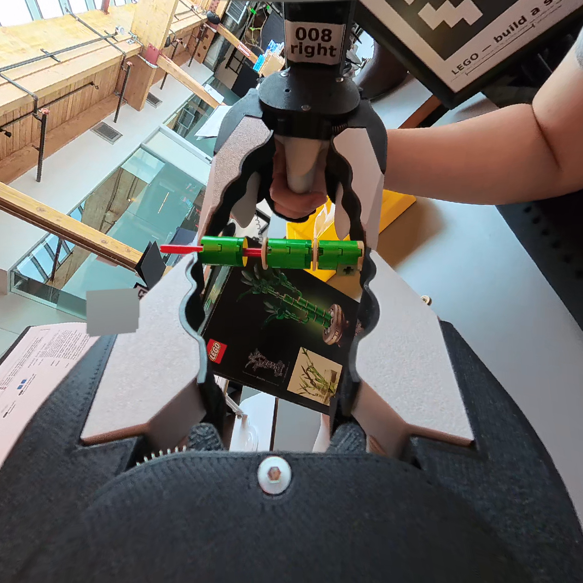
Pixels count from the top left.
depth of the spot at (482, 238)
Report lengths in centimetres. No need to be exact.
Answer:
Approximately 40 centimetres.
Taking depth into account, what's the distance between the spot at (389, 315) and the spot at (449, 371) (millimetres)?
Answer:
Approximately 24 millimetres.
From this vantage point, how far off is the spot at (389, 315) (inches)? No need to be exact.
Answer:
Around 4 inches.
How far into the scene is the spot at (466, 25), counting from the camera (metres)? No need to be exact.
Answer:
I'd estimate 0.44 metres.
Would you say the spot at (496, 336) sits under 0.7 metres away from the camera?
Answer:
Yes.
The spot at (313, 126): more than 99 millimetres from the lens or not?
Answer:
Yes.
